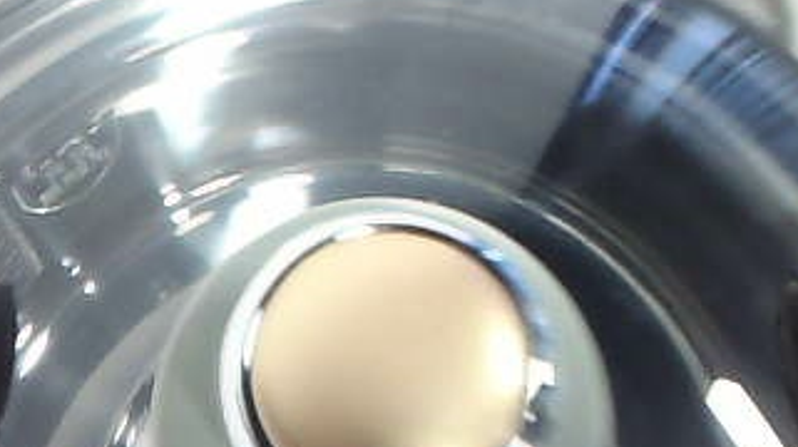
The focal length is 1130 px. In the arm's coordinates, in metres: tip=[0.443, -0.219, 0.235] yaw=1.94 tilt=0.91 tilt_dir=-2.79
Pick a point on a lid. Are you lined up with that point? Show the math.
Lid: at (396, 217)
Where the gripper would land if lowered vertically: (398, 380)
Offset right in the picture ≈ 0.000 m
Offset up in the picture ≈ 0.025 m
Picture right, in the arm's axes = (cos(yaw), sin(yaw)) = (cos(1.94), sin(1.94)) = (-0.361, 0.933)
Picture up, in the arm's axes = (-sin(yaw), cos(yaw)) = (-0.933, -0.361)
Move = offset right × picture right + offset up × picture up = 0.000 × (-0.361, 0.933) + 0.025 × (-0.933, -0.361) = (-0.023, -0.009) m
Goal = tip + move = (0.443, -0.219) + (-0.023, -0.009) = (0.420, -0.228) m
Distance to move = √((-0.023)² + (-0.009)²) = 0.025 m
Lined up (within 0.02 m)? 0.025 ≥ 0.02, so no
